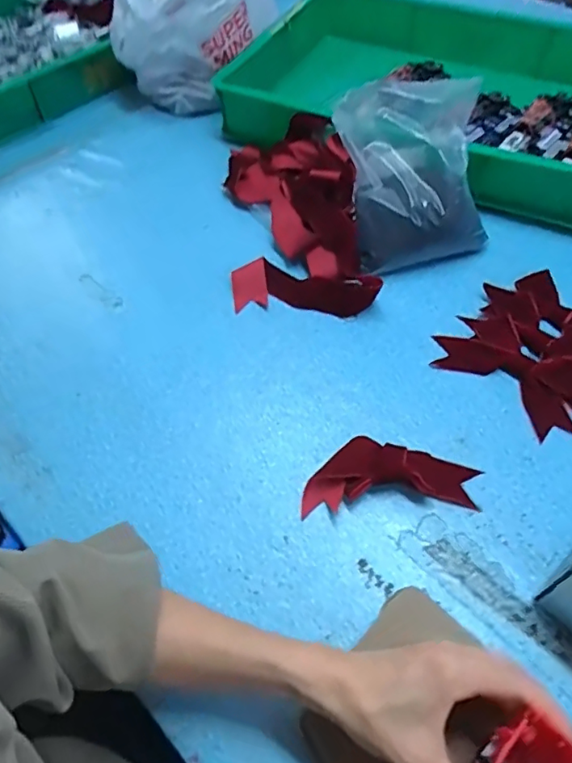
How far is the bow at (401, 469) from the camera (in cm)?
47.7
